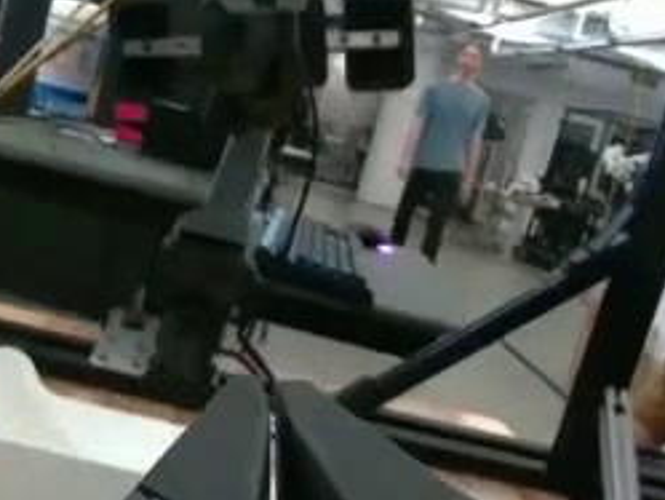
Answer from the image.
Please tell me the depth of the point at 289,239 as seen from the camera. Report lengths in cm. 117
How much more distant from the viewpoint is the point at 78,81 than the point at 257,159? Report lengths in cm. 68
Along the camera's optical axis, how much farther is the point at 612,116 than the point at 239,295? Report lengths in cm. 400
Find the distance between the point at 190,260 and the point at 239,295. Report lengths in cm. 5
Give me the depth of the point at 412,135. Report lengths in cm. 432
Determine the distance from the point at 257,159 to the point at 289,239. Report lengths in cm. 43
